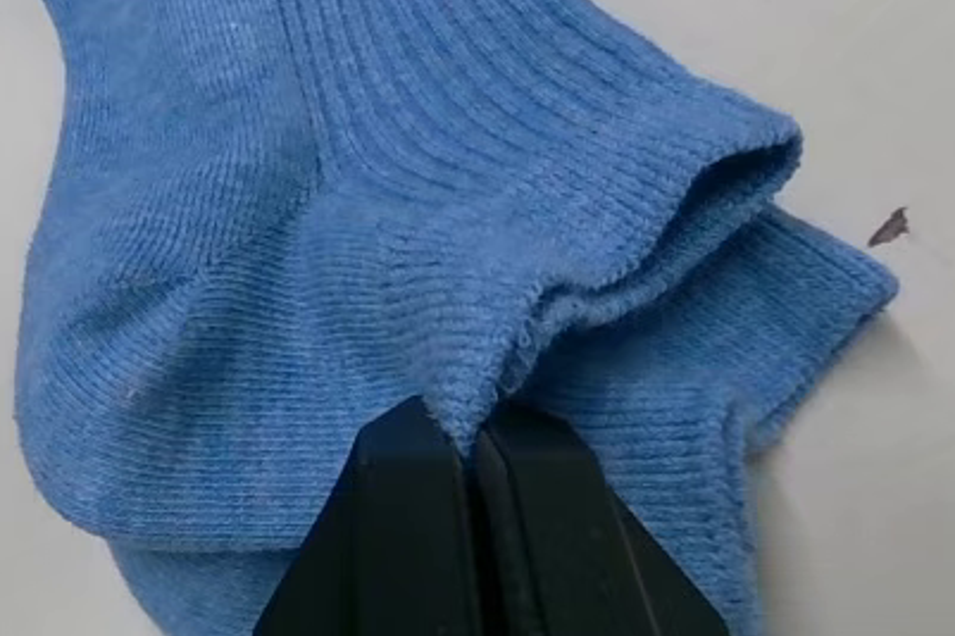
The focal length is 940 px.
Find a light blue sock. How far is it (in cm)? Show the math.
Location: (367, 170)
Edge pixels: (41, 225), (793, 162)
Size in pixels = √((793 - 41)² + (225 - 162)²) = 755 px
Actual size ≈ 10.0 cm
Distance = focal length × actual size / size in pixels = 940 × 10.0 / 755 = 12.5 cm
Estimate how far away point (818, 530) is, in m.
0.11
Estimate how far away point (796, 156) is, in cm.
10.1
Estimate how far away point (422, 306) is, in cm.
10.0
